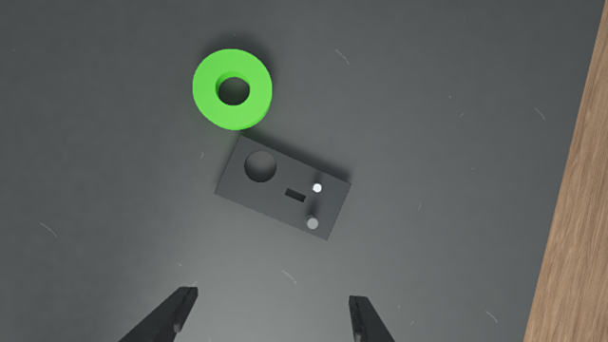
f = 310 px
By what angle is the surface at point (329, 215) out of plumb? 90 degrees
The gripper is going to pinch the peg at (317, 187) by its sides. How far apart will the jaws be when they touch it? 7 mm
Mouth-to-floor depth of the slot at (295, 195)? 7 mm
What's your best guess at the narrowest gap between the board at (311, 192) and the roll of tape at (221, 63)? 6 mm
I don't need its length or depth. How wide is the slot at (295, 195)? 7 mm
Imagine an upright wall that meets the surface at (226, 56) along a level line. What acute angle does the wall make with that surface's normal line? 0 degrees
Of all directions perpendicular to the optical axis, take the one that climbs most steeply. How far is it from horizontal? 7 degrees
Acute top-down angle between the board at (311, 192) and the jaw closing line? 21 degrees
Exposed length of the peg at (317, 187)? 12 mm
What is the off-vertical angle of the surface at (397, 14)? 90 degrees
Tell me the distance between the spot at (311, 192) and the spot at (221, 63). 146 mm
